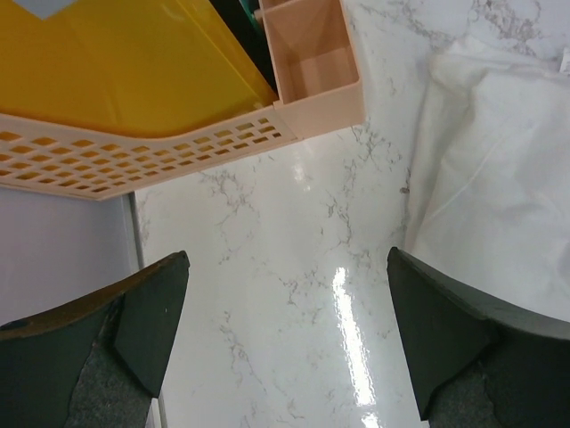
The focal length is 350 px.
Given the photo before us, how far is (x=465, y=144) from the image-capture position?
29.3 cm

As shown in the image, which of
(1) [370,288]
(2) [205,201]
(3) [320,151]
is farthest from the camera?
(2) [205,201]

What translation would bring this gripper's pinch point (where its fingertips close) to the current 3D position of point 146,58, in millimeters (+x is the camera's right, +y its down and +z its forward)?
(-77, -105, 41)

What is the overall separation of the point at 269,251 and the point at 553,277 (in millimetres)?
243

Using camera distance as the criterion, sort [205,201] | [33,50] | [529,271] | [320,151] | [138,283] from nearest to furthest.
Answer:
[138,283] < [33,50] < [529,271] < [320,151] < [205,201]

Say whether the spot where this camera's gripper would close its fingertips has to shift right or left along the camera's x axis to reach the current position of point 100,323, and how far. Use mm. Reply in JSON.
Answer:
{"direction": "left", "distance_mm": 43}

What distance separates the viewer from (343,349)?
33.3 centimetres

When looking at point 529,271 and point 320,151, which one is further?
point 320,151

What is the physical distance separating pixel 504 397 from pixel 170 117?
0.858 ft

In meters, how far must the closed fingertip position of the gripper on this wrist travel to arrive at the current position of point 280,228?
0.207

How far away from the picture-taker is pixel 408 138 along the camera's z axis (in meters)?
0.332

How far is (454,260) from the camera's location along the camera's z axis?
287 millimetres

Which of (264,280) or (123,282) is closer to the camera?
(123,282)

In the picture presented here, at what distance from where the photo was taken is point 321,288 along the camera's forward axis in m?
0.342

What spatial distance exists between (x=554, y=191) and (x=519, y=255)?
0.057 m

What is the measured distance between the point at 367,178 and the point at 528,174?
0.433ft

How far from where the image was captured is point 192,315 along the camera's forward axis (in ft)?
1.224

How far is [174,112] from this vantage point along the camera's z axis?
258 mm

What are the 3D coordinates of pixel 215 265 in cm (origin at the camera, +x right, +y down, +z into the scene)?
(-7.9, 5.3, 37.1)

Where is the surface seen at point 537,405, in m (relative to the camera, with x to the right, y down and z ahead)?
(0.045, 0.034, 0.062)

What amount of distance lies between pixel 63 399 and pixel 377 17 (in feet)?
1.273

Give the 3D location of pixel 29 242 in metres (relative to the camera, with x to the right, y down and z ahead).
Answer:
(-0.245, 0.025, 0.325)

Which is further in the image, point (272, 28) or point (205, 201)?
point (205, 201)

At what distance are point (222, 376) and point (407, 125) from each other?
1.029 ft

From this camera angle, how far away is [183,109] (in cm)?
25.7

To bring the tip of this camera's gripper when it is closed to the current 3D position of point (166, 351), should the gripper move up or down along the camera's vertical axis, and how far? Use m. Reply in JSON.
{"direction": "down", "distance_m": 0.029}

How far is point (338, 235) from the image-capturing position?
34.1 centimetres
